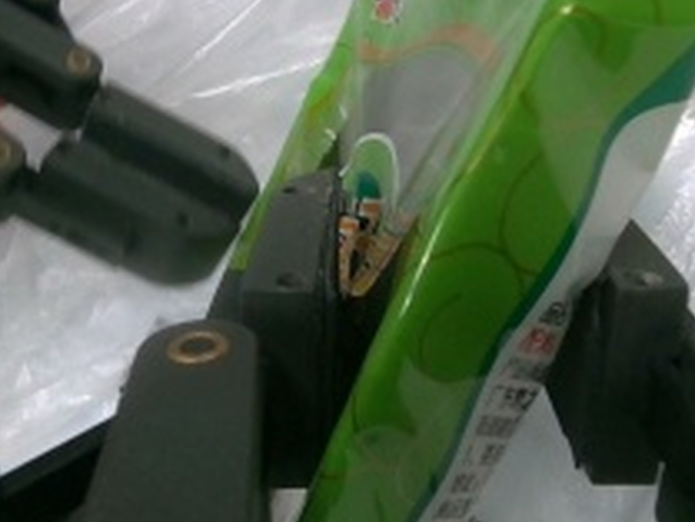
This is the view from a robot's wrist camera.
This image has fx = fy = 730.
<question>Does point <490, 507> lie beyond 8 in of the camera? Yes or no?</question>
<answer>No.</answer>
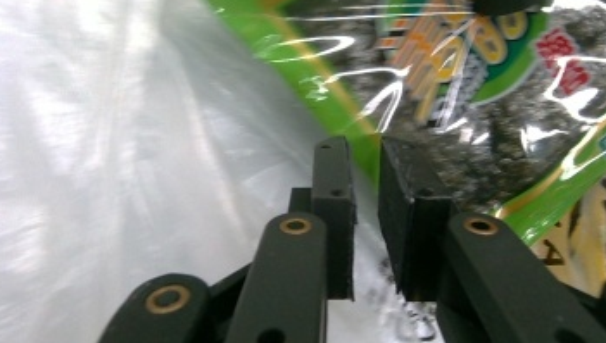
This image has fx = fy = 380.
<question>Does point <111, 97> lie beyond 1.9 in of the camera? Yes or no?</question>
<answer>Yes.</answer>
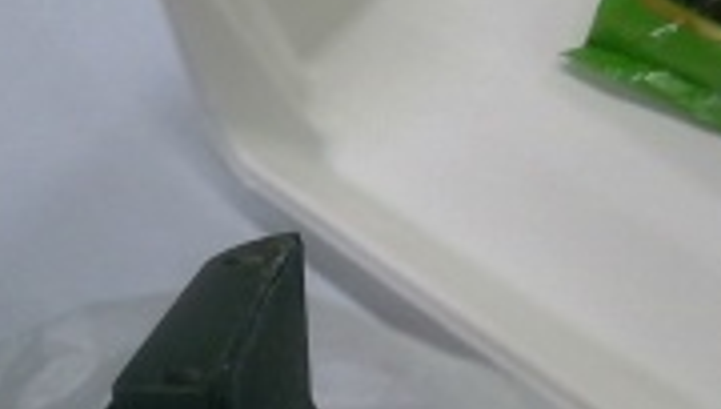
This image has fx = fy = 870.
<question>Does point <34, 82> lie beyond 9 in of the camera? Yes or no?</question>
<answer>Yes.</answer>
